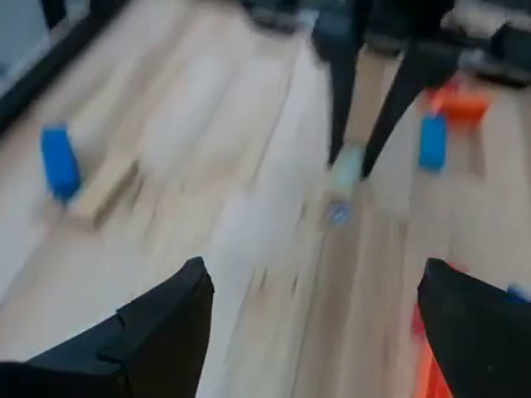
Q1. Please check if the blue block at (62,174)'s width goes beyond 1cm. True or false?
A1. True

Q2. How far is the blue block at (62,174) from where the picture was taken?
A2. Approximately 34.4cm

